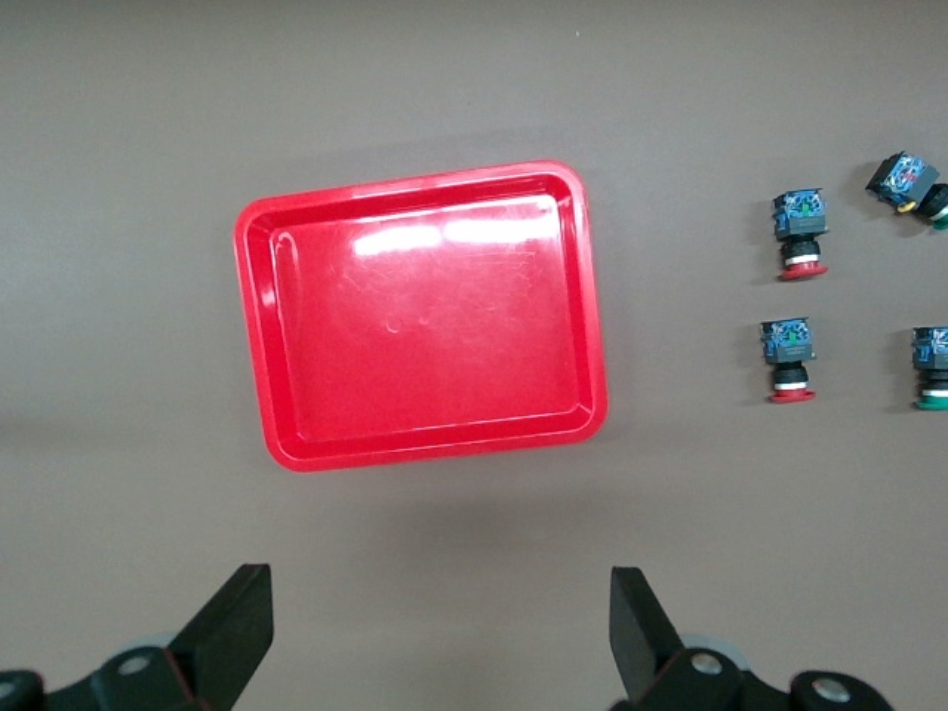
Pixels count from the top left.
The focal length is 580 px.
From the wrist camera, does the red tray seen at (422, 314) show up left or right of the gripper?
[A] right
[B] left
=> [B] left
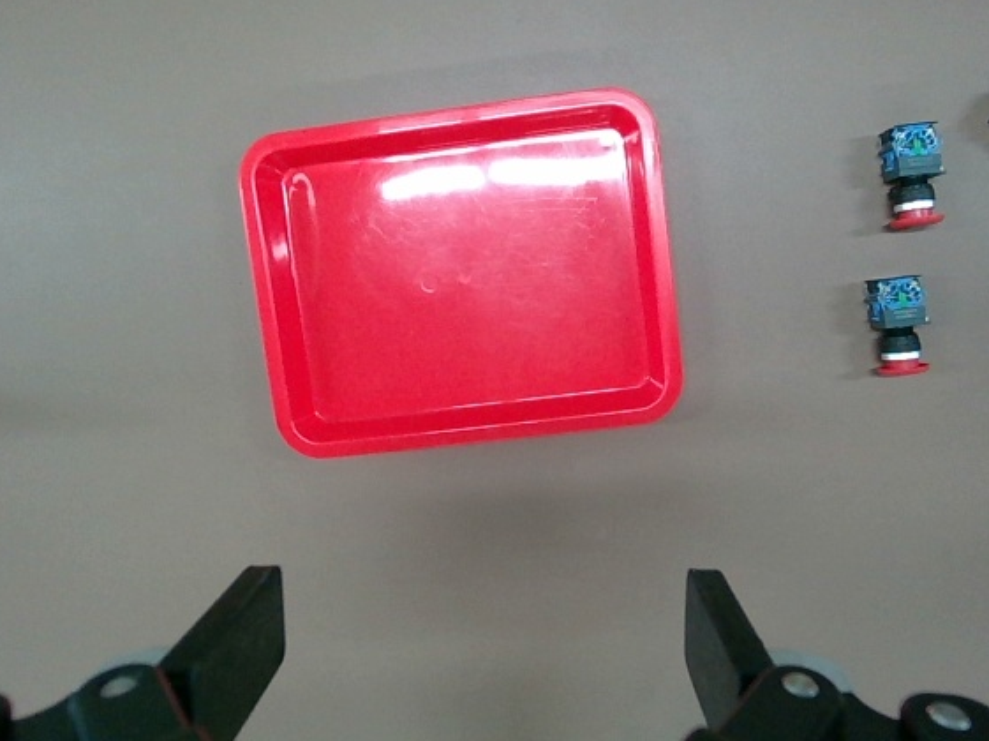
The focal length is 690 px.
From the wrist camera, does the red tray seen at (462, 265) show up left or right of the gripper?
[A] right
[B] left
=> [B] left
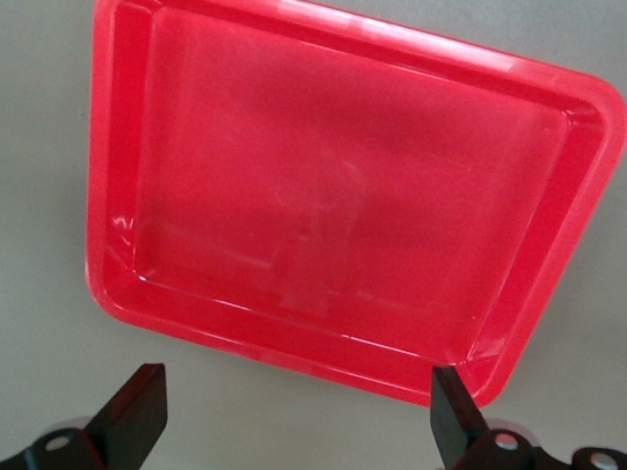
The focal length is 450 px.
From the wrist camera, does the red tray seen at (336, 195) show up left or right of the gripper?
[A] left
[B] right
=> [B] right
